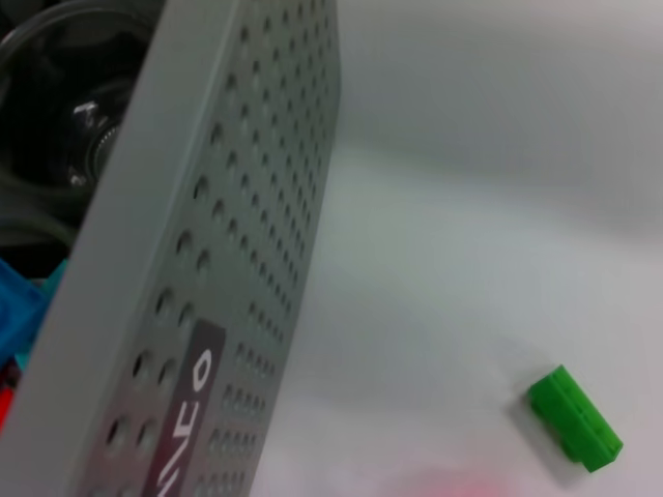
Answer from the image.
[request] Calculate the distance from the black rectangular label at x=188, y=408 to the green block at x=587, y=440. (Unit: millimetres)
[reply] 133
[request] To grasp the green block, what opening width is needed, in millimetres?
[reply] 16
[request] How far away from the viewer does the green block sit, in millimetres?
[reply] 197
